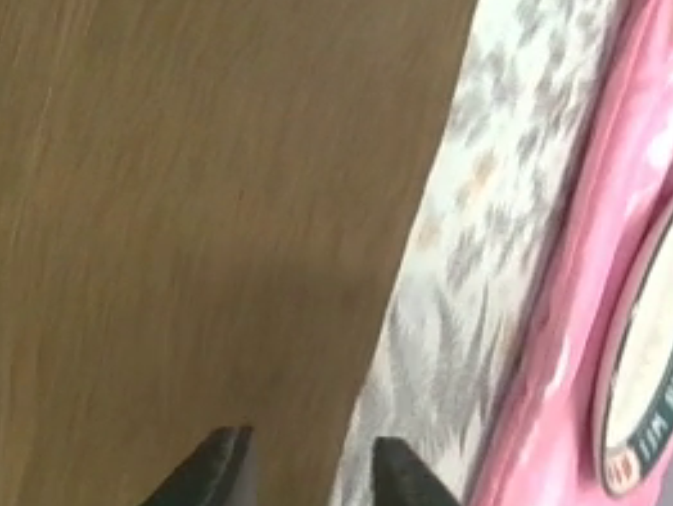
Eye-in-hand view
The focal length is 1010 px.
From where the camera is, is point (157, 471) the more distant one compared to point (502, 445)? (yes/no)
Answer: no
Between point (127, 260) and point (633, 188), which is further from where the shot was taken?
Answer: point (633, 188)
Given point (317, 134) and point (55, 273), return the one closer to the camera.
Answer: point (55, 273)
Based on this photo, what's the distance between point (317, 134) and point (512, 337)? Roughly is fine.
Answer: 19 cm
Can you tell how far point (512, 337) is from the camera? Roughly is fine.
Answer: 44 cm
What is the direct line distance between point (633, 188) and point (55, 273)? Roughly is fine.
Answer: 32 cm
